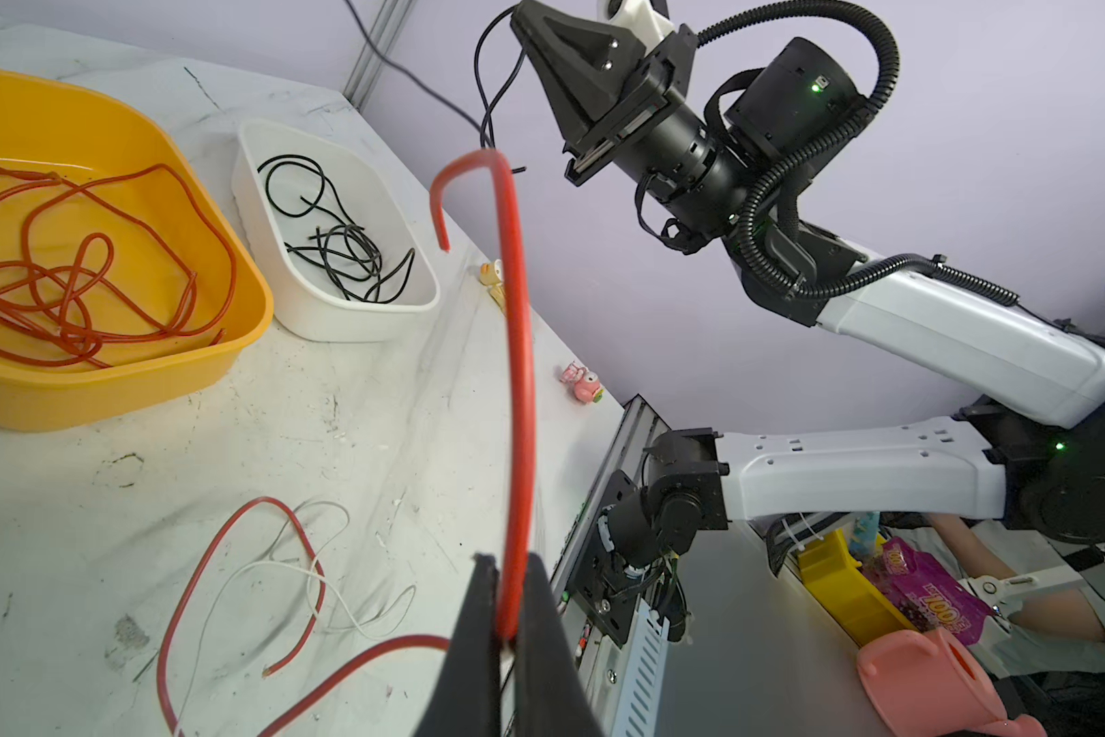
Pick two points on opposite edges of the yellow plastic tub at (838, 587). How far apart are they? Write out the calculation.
Real size ≈ 7.6 cm
Edge pixels: (829, 613), (870, 582)
Apparent size = √((870 − 829)² + (613 − 582)²) = 51 px
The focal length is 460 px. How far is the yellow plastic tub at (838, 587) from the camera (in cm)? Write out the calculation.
Depth = focal length × real size ÷ apparent size = 460 × 7.6 ÷ 51 = 68.5 cm
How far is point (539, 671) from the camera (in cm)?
6.4
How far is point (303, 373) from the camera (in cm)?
39.4
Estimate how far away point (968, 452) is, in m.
0.34
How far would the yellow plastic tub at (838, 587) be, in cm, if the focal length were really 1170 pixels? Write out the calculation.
Depth = focal length × real size ÷ apparent size = 1170 × 7.6 ÷ 51 = 174.4 cm
